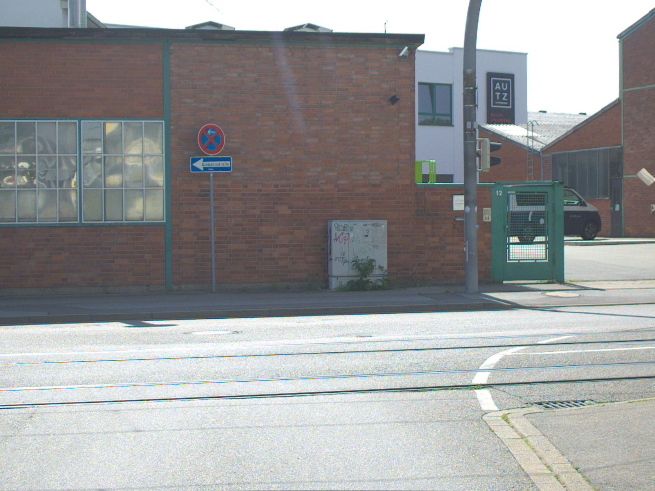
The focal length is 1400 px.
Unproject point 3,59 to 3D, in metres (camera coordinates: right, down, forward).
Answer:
(-6.13, -3.50, 26.51)

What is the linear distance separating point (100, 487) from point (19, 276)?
19914 mm

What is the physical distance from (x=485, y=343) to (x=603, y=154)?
38573 millimetres

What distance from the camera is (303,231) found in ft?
91.2

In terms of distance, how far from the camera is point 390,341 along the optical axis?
50.5ft

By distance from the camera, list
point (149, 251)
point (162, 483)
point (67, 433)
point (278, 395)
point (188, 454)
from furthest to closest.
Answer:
point (149, 251), point (278, 395), point (67, 433), point (188, 454), point (162, 483)

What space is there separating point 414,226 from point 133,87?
20.4 ft

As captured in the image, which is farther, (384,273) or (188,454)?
(384,273)

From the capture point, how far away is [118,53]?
88.4 ft

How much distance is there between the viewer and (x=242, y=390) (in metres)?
11.5

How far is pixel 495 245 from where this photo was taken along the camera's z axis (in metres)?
28.6

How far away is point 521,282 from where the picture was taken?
28261mm

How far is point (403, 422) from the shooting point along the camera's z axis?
380 inches

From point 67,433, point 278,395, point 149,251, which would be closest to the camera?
point 67,433

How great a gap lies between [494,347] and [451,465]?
656 cm

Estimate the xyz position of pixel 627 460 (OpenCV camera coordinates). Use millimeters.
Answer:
(1718, 1226, 8042)

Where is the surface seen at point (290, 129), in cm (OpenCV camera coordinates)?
(-72, -227, 2770)

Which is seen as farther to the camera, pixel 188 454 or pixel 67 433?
pixel 67 433

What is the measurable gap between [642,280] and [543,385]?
1831 cm

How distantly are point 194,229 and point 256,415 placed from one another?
17.6 m

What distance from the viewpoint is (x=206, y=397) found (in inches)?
430

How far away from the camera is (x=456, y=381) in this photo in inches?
466
